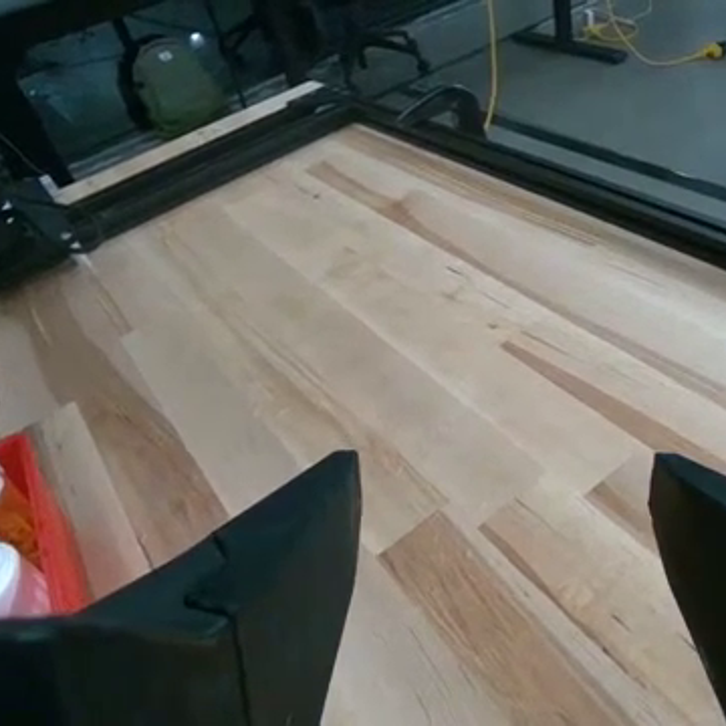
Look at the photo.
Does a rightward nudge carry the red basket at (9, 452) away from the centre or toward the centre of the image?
toward the centre
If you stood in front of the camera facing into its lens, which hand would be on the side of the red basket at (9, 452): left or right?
right
